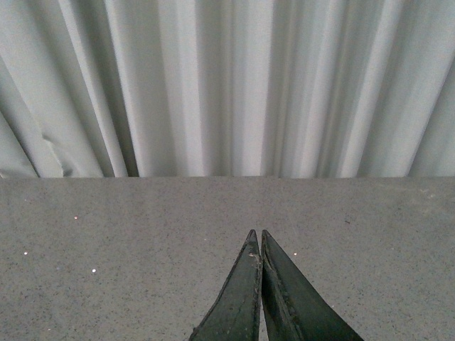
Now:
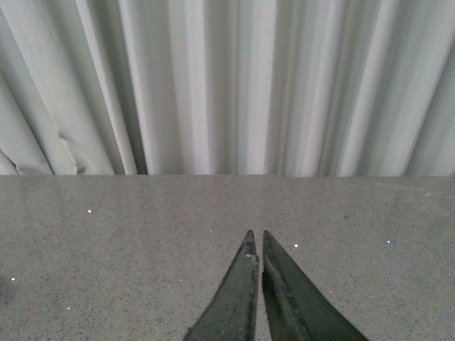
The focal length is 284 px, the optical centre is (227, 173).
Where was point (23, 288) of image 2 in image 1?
[1, 307]
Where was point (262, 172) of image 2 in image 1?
[259, 173]
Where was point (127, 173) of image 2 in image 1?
[117, 176]
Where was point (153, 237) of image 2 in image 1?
[144, 246]
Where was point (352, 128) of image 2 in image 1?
[353, 128]
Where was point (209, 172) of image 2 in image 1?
[203, 173]
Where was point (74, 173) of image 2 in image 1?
[60, 176]
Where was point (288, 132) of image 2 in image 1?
[285, 132]
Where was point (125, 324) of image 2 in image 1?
out of view
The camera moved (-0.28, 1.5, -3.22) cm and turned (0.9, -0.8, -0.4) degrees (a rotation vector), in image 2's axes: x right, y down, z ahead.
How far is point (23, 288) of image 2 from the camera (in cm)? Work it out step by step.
Same point in image 1: (1, 307)
Lens distortion: small
Corrected for the turn = (1, 307) rotated by (-0.9, 0.8, 0.4) degrees = (5, 309)
Shift in y = 309 - 288 = 21 px
Pixels from centre = 309 - 173 = 136 px
Depth = (focal length × move down - pixels from centre × move ahead) / shift = (284 × 1.5 - 136 × (-3.22)) / 21 = (426 - (-437.92)) / 21 = 863.92 / 21 = 41.1 cm
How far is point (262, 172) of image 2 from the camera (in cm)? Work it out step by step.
Same point in image 1: (259, 173)
Lens distortion: small
Corrected for the turn = (259, 173) rotated by (-0.9, 0.8, 0.4) degrees = (263, 178)
Shift in y = 178 - 172 = 6 px, too small to triangulate
Estimated depth ≈ 70.5 cm
